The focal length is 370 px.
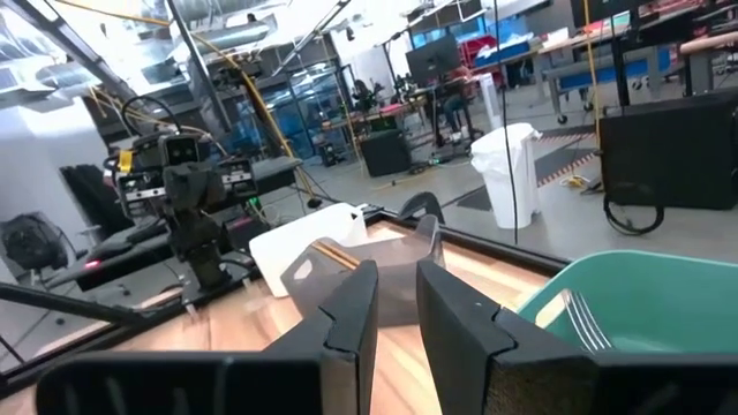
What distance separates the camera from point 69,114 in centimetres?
412.3

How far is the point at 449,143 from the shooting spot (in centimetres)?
471.2

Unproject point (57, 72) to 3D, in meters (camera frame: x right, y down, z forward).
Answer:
(-3.231, -1.440, 3.867)

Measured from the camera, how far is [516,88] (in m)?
5.275

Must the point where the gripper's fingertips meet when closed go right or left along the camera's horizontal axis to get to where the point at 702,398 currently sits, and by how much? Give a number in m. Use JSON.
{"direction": "right", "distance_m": 0.023}

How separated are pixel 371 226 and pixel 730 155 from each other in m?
1.962

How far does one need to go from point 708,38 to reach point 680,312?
7.520 ft

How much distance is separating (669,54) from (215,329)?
14.031ft

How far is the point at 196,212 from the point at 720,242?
2089mm

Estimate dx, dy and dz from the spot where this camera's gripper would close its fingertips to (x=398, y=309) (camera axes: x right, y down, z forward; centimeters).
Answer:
(2.6, 9.5, 31.8)

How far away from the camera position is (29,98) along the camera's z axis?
12.578 ft

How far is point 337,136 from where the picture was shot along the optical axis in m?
5.304

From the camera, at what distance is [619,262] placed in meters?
0.295

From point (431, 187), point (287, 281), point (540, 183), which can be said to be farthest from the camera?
point (431, 187)

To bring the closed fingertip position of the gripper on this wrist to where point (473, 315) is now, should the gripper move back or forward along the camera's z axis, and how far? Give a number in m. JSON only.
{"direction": "back", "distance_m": 0.036}

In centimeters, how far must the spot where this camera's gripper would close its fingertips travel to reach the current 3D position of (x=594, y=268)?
25.9

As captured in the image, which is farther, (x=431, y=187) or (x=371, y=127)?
(x=371, y=127)

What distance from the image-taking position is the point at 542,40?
15.108ft

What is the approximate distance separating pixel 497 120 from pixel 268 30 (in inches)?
125.13

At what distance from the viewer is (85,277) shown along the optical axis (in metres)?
1.069

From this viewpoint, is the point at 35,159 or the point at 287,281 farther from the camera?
the point at 35,159

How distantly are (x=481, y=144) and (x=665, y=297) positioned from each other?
6.930ft

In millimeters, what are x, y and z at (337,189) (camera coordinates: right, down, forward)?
(-347, -240, 4451)

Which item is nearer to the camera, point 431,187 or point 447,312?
point 447,312

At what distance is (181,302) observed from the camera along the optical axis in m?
0.672

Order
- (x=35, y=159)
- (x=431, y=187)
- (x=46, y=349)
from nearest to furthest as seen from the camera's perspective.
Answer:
(x=46, y=349), (x=431, y=187), (x=35, y=159)

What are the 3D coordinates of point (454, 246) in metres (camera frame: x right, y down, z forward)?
(0.139, 0.057, 0.589)
